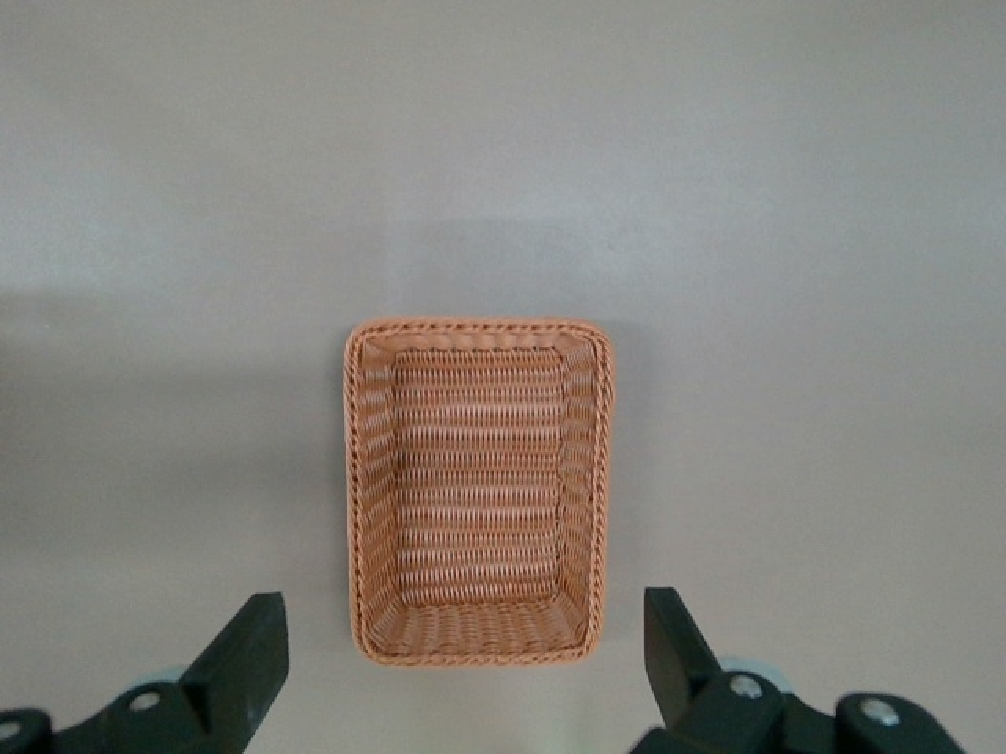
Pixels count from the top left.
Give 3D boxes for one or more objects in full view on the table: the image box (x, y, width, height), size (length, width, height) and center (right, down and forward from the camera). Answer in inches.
1. brown wicker basket: [344, 319, 269, 347], [13.2, 9.4, 2.4], [-0.9, 4.5, 23.2] in

